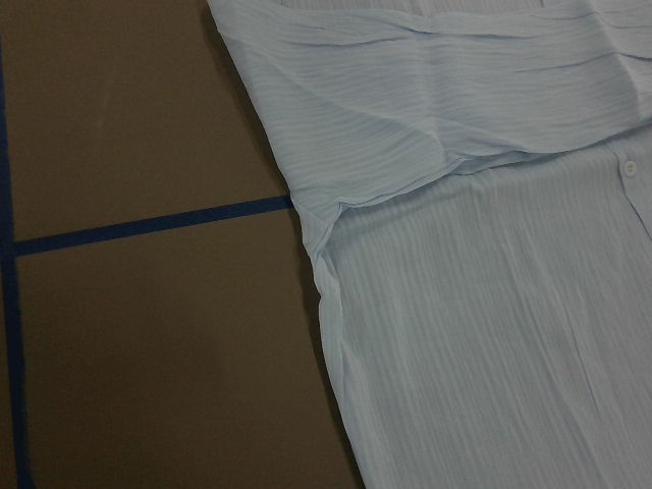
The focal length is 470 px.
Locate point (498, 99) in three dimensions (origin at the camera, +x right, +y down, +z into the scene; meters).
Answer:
(0.135, -0.116, 0.370)

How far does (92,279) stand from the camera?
301mm

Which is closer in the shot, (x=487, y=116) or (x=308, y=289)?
(x=308, y=289)

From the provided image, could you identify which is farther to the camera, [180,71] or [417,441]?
[180,71]

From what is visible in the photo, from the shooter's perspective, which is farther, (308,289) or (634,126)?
(634,126)

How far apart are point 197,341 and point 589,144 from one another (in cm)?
32.8

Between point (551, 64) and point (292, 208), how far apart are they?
0.812ft

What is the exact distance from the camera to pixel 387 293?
12.60 inches

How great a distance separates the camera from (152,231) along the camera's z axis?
0.313 meters

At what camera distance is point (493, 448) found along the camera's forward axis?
0.302 metres

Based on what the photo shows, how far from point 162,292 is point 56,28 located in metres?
0.215

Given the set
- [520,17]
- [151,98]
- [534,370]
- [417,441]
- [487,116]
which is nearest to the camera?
[417,441]

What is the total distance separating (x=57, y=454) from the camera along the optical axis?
0.894 feet

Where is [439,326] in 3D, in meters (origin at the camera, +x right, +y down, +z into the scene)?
(0.076, 0.053, 0.319)

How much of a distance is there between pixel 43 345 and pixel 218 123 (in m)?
0.184

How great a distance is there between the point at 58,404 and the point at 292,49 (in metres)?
0.290

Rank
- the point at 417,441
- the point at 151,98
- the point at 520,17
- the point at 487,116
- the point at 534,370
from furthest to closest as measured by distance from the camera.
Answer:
the point at 520,17, the point at 487,116, the point at 151,98, the point at 534,370, the point at 417,441

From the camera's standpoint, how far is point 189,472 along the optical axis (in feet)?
0.914

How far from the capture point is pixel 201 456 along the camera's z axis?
28.1 centimetres

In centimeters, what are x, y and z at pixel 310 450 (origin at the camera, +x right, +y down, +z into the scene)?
(-1.0, 12.4, 28.9)

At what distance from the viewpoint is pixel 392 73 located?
366 millimetres

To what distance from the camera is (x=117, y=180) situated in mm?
320

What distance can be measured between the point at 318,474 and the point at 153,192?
21.0 cm
